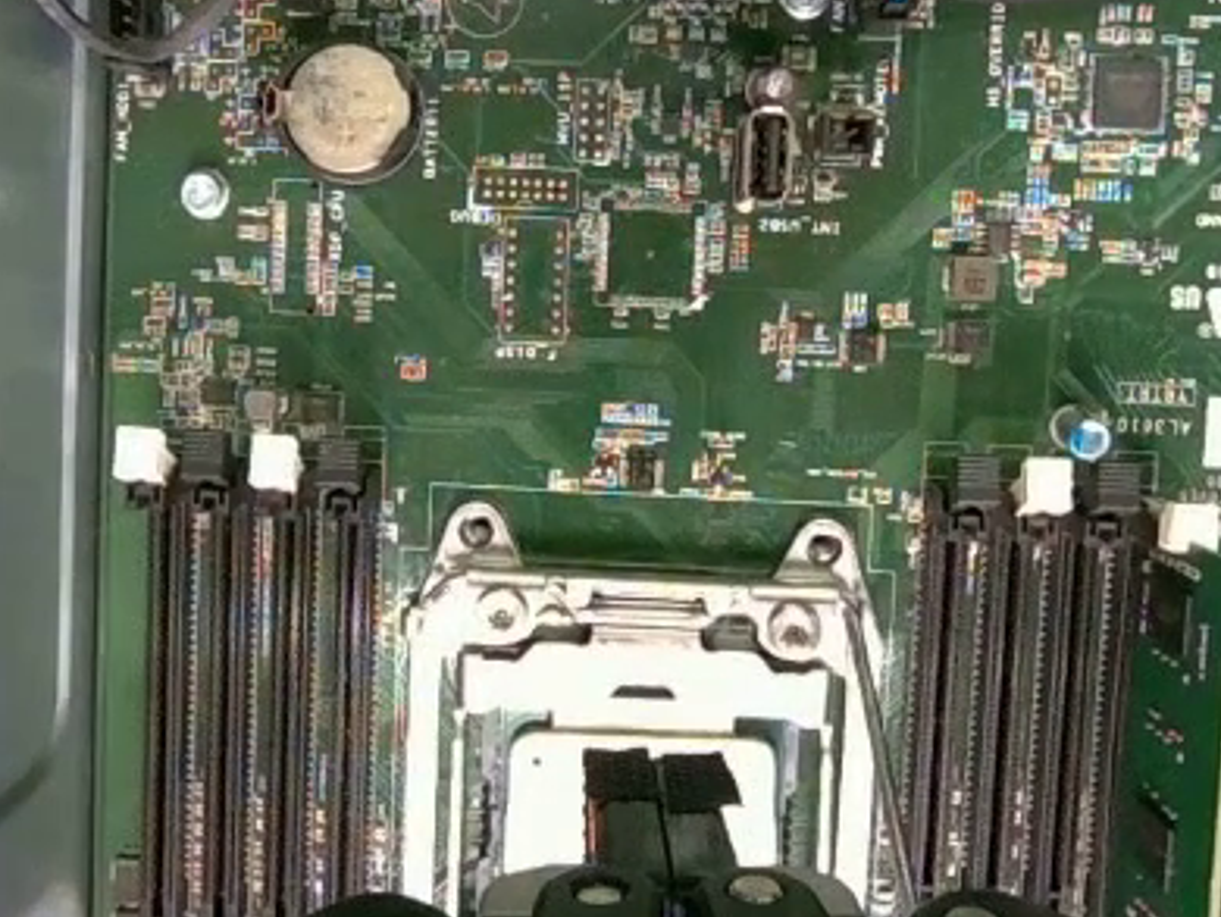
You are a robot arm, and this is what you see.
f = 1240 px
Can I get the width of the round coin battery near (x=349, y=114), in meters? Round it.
My estimate is 0.02 m.
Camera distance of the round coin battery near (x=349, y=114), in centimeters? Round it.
The depth is 19 cm.
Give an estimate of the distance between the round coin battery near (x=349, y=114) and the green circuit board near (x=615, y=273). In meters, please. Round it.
approx 0.05 m
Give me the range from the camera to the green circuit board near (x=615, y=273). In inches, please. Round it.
8 in, roughly.
